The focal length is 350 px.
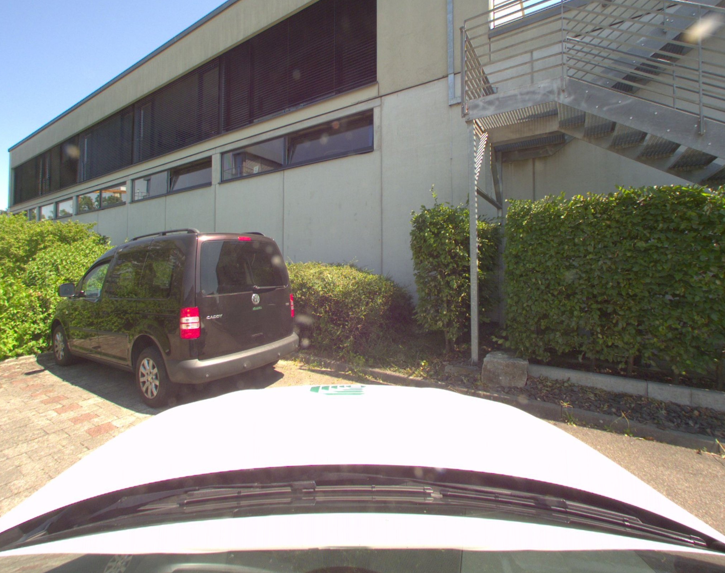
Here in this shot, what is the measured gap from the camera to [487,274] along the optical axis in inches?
194

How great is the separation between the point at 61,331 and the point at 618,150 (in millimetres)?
7960

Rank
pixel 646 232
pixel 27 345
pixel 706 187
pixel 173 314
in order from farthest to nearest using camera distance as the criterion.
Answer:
pixel 27 345
pixel 706 187
pixel 646 232
pixel 173 314

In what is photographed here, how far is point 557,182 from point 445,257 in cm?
274

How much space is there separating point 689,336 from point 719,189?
142 cm

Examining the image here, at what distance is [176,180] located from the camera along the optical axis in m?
11.9

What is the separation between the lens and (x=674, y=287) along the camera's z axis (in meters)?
3.49

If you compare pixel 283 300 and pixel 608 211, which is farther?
pixel 283 300

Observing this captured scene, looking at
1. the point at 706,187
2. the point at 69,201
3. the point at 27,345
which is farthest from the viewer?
the point at 69,201

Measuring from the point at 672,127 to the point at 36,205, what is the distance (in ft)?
88.6

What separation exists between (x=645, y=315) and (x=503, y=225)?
59.8 inches

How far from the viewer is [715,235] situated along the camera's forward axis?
336 cm

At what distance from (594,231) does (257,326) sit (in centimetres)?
369

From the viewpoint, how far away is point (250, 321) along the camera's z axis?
146 inches

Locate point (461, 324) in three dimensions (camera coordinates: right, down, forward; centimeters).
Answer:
(140, 53, 527)

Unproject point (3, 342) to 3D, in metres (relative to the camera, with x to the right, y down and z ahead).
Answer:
(-5.52, 0.86, 4.93)

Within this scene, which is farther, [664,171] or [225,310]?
[664,171]

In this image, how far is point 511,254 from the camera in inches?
161

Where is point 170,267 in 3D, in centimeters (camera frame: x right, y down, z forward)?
(-199, -19, 339)

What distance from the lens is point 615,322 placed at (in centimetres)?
375

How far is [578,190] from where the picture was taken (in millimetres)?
5743

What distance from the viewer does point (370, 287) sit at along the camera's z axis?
538cm

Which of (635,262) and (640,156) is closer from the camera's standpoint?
(635,262)
